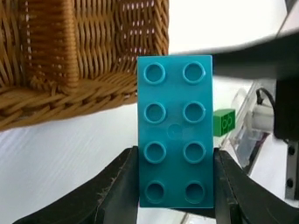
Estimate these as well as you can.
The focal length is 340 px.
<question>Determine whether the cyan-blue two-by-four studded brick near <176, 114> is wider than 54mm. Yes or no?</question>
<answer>no</answer>
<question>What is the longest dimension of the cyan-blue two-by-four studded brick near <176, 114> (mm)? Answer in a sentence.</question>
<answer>The object referred to as the cyan-blue two-by-four studded brick near <176, 114> is roughly 64mm long.</answer>
